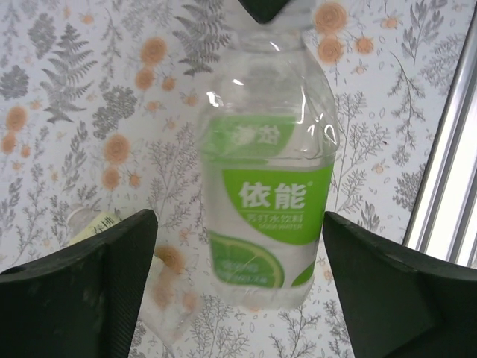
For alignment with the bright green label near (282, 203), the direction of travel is right.
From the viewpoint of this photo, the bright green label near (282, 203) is 12.6 centimetres away.
